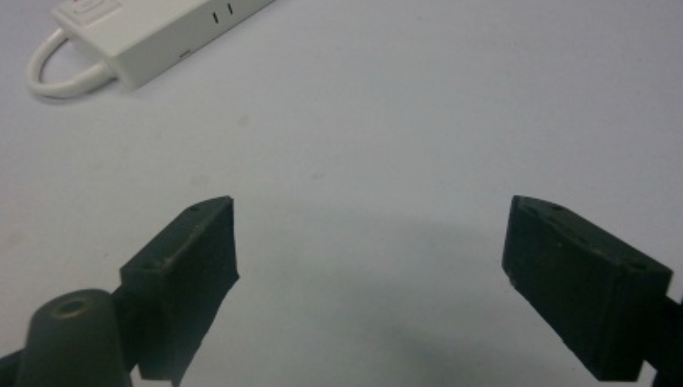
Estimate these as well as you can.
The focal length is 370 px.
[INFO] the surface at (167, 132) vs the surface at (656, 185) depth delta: 41mm
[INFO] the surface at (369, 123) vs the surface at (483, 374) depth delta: 69mm
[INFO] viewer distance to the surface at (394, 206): 163mm
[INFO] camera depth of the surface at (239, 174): 180mm
